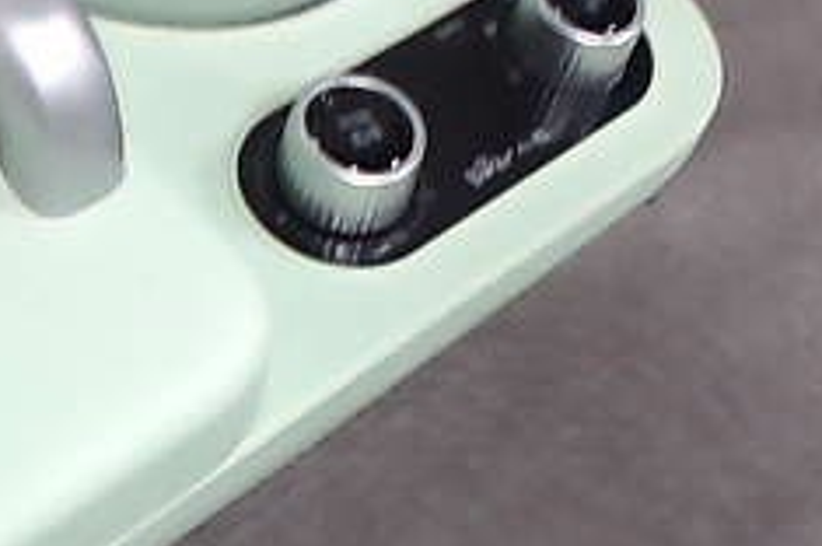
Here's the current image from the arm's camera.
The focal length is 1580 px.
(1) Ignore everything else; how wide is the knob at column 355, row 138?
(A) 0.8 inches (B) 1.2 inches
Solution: (B)
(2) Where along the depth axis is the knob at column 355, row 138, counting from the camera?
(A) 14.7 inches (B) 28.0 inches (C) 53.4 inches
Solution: (A)
